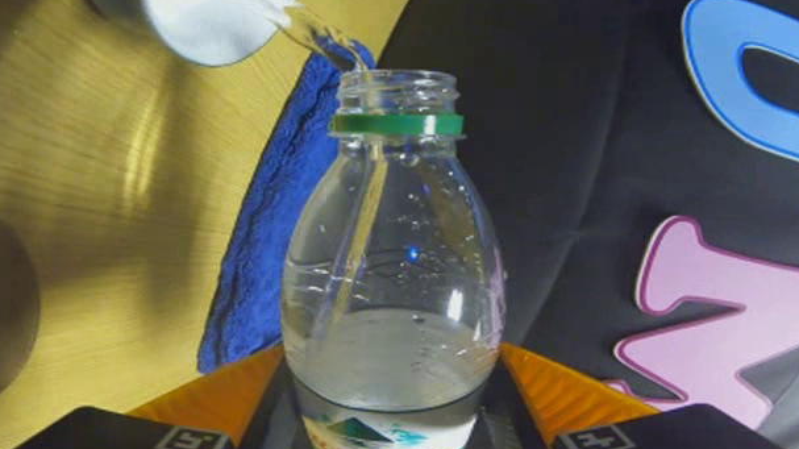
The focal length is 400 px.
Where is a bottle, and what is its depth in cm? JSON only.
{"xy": [392, 312], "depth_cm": 9.8}
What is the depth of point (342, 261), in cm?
9.9
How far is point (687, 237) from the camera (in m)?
0.36
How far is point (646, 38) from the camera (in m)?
0.39
